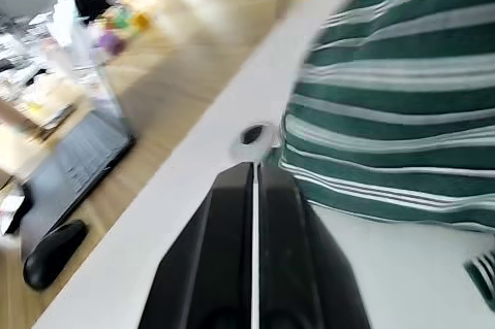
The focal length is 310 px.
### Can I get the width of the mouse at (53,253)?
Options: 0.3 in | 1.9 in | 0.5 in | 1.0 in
1.9 in

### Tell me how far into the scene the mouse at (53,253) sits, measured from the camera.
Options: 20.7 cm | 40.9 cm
40.9 cm

